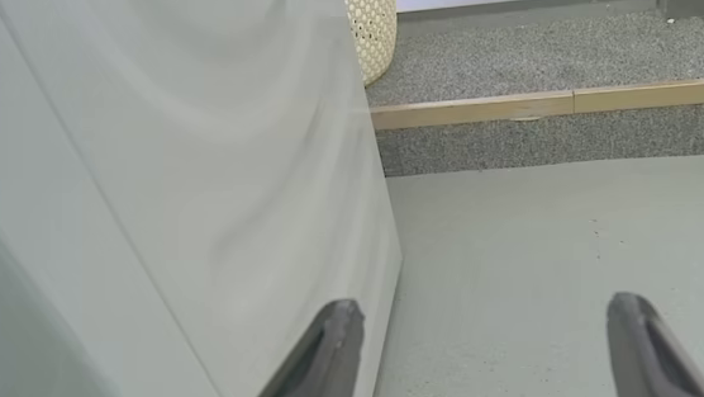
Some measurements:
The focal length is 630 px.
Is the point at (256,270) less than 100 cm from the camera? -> yes
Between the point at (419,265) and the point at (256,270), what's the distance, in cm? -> ~45.7 cm
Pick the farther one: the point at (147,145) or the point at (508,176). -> Farther: the point at (508,176)
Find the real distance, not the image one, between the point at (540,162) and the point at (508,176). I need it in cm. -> Close to 5.9 cm.
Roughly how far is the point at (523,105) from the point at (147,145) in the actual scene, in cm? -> Around 72.2 cm.
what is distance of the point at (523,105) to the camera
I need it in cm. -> About 94.1 cm from the camera.
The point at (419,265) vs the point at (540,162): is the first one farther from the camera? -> no
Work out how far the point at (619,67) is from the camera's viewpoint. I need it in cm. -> Depth: 93.4 cm.
